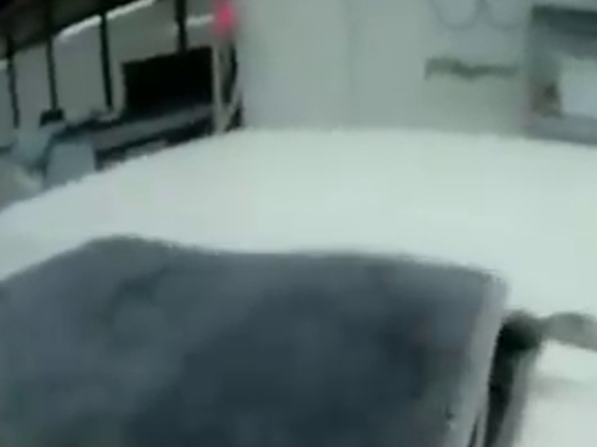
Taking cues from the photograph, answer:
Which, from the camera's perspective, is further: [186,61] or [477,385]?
[186,61]

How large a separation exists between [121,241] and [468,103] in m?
2.559

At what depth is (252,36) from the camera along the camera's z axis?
282.1 centimetres

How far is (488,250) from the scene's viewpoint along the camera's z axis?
348 mm

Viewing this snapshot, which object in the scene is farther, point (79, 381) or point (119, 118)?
point (119, 118)

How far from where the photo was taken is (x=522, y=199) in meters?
0.483

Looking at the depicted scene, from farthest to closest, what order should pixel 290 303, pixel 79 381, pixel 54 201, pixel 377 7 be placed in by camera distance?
pixel 377 7 → pixel 54 201 → pixel 290 303 → pixel 79 381

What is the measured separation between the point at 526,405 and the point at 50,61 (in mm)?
5533

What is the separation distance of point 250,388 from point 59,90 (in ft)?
17.544

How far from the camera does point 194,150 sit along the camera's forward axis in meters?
0.982

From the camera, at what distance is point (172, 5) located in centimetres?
379.2

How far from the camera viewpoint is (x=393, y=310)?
19.6 cm

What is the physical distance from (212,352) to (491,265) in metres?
0.218

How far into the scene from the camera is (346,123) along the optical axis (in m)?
2.815

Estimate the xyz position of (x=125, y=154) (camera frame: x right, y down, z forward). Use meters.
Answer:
(-0.908, -0.381, 2.362)

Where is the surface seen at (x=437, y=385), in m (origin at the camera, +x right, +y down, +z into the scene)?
(0.044, 0.051, 0.139)

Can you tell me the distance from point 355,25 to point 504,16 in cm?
86.4

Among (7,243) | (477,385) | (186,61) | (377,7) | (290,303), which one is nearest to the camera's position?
(477,385)

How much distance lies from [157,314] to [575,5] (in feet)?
6.810

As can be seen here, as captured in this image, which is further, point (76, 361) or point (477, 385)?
point (76, 361)

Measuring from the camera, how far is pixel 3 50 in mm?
4710

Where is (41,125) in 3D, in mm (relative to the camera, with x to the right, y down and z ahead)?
(-1424, -582, 2307)

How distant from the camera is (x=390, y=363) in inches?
6.33
